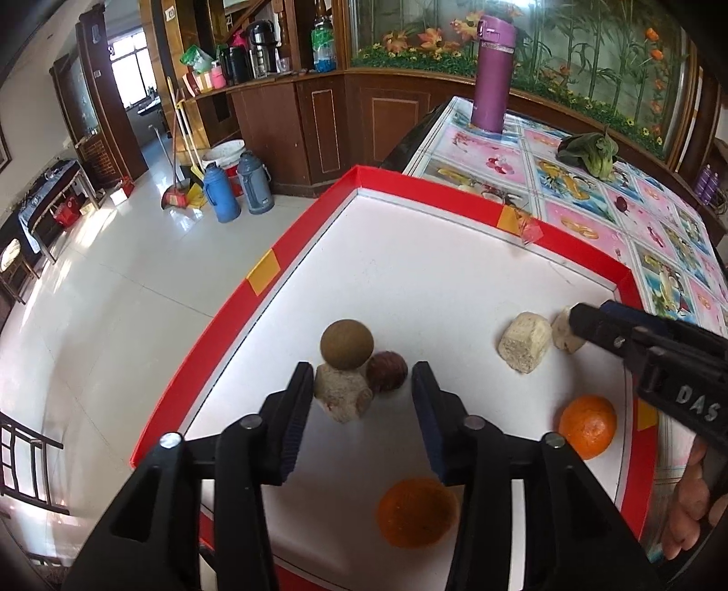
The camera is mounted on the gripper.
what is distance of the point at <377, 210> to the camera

Looks like 220 millimeters.

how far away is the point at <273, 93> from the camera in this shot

The depth is 1035 millimeters.

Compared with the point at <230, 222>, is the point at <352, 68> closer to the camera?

Yep

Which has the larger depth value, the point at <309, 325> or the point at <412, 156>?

The more distant is the point at <412, 156>.

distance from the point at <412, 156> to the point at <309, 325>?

Roughly 239 millimeters.

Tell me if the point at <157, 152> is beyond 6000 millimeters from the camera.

Nope

